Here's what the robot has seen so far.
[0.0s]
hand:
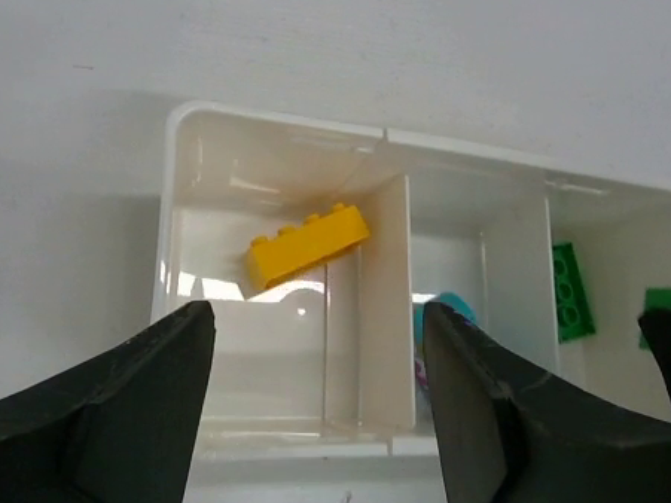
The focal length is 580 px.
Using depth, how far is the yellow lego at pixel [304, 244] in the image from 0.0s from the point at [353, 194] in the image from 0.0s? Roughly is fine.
It's about 0.04 m.
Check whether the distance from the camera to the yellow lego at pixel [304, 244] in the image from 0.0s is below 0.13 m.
No.
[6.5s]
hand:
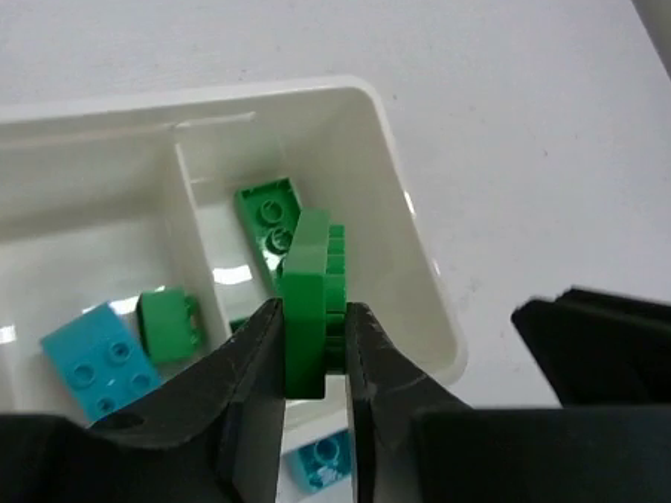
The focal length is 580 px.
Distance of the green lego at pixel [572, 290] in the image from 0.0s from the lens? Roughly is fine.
It's about 0.38 m away.
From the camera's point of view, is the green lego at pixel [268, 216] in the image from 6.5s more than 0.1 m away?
Yes.
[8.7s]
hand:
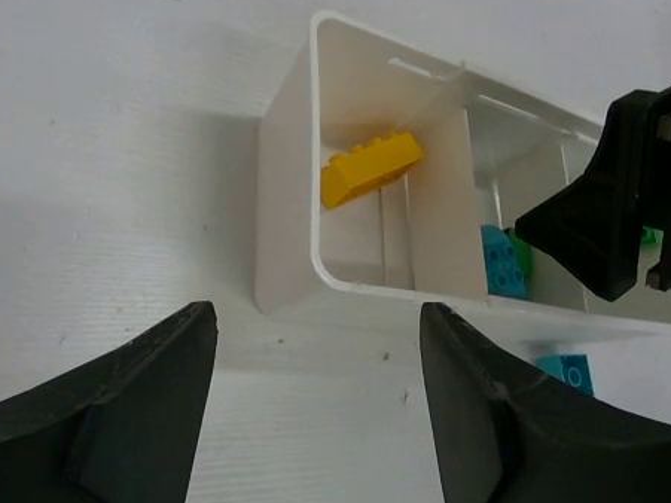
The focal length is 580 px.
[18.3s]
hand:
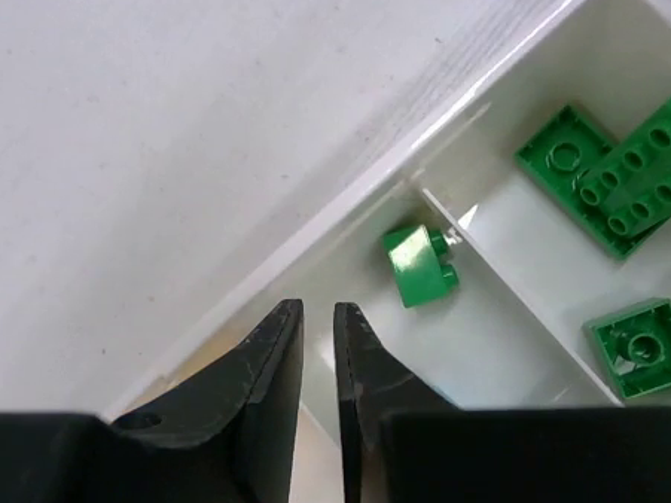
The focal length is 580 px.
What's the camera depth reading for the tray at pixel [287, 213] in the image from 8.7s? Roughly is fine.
I'd estimate 0.27 m.
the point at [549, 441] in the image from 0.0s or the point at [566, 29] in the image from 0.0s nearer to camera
The point at [549, 441] in the image from 0.0s.
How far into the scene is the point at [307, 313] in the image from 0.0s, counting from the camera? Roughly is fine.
Somewhere near 0.33 m.
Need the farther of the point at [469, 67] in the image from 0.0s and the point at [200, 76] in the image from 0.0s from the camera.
The point at [469, 67] in the image from 0.0s sits farther back.
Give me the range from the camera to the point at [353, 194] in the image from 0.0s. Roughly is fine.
Roughly 0.32 m.
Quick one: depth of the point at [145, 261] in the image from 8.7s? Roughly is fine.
Depth: 0.30 m.
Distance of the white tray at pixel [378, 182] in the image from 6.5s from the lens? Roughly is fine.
Around 0.27 m.
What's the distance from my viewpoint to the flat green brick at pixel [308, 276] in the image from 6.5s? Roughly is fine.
It's about 0.13 m away.
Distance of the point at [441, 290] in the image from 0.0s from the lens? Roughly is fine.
Its depth is about 0.36 m.
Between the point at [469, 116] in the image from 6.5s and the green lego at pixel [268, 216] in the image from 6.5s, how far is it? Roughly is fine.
Close to 0.17 m.
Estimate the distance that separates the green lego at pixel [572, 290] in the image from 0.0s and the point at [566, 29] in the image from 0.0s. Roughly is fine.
It's about 0.22 m.
